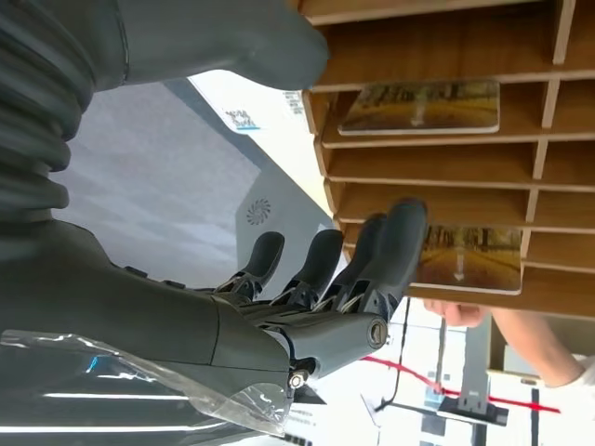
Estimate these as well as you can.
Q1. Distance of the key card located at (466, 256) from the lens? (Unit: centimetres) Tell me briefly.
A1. Somewhere near 17.8 centimetres.

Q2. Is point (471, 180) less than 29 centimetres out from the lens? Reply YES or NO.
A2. YES

